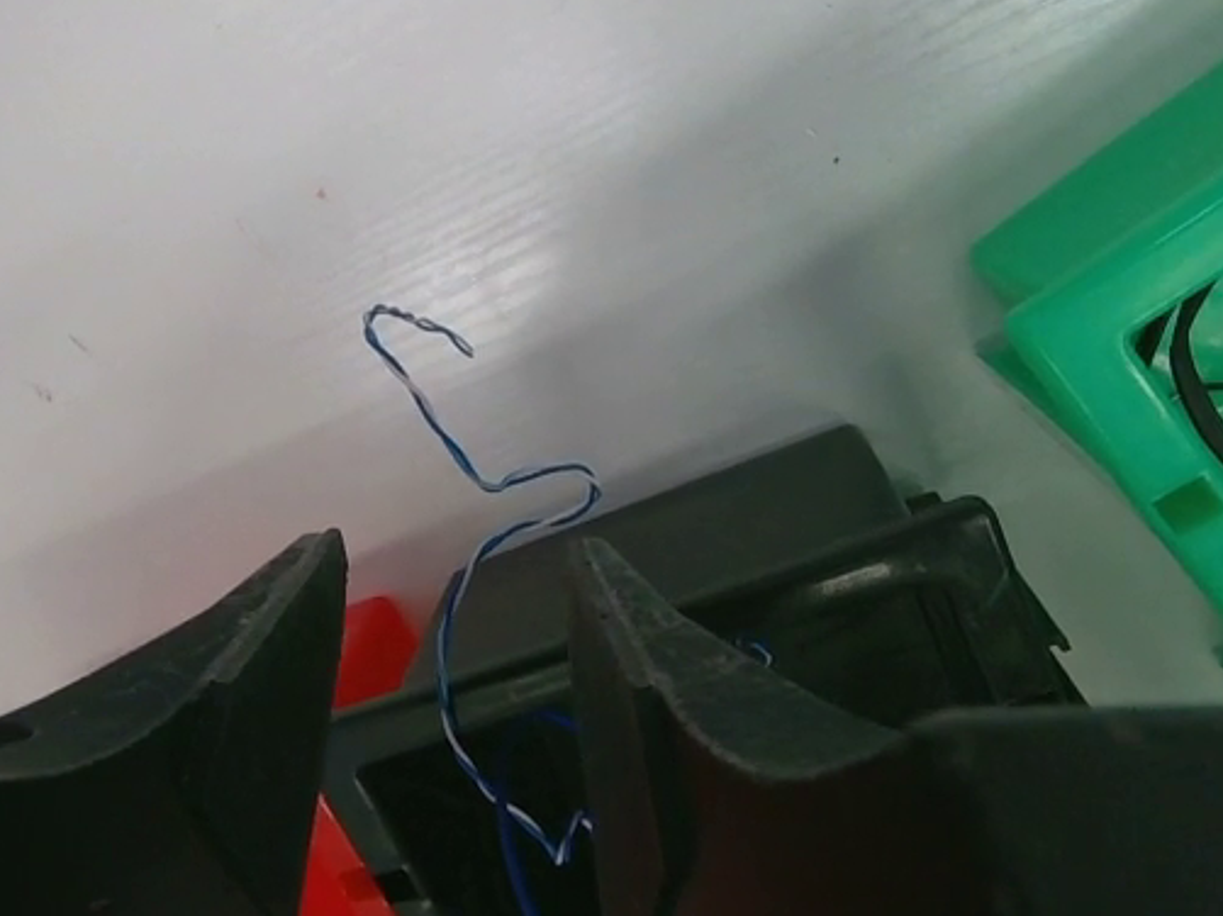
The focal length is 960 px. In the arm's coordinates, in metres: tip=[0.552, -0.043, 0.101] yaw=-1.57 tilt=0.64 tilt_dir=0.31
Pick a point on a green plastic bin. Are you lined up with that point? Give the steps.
Green plastic bin: at (1156, 220)
Going straight down, the gripper lands at: (541, 422)
Error right in the picture ~ 0.092 m
Error up in the picture ~ 0.051 m
Picture right, in the arm's axes = (cos(yaw), sin(yaw)) = (cos(-1.57), sin(-1.57)) = (0.001, -1.000)
Picture up, in the arm's axes = (-sin(yaw), cos(yaw)) = (1.000, 0.001)
Move = error right * picture right + error up * picture up = 0.092 * (0.001, -1.000) + 0.051 * (1.000, 0.001) = (0.051, -0.092) m
Goal = tip + move = (0.552, -0.043) + (0.051, -0.092) = (0.603, -0.135) m
Distance to move = sqrt(0.051**2 + (-0.092)**2) = 0.105 m
Lined up (within 0.02 m)? 0.105 >= 0.02, so no
